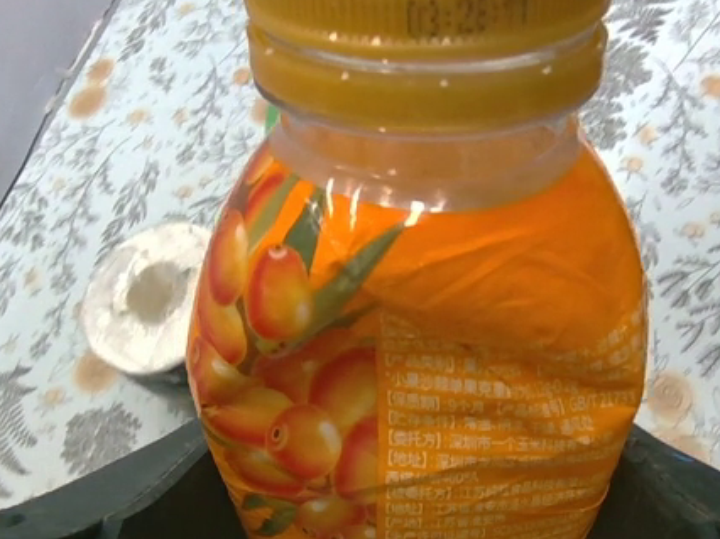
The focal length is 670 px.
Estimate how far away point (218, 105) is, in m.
0.595
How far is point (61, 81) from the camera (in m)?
0.665
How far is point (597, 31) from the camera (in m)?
0.067
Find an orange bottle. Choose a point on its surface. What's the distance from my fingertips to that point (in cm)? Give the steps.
Where the fingertips would meet: pixel (418, 402), depth ≈ 14.9 cm
Orange bottle: pixel (416, 359), depth ≈ 7.9 cm
Forward = object depth - fingertip depth = 7.9 - 14.9 = -7.0 cm
Right of the fingertips ≈ 0.0 cm
Down from the fingertips ≈ -1.4 cm
Straight-line distance = √(forward² + right² + down²) = √((-7.0)² + 0.0² + (-1.4)²) = 7.1 cm
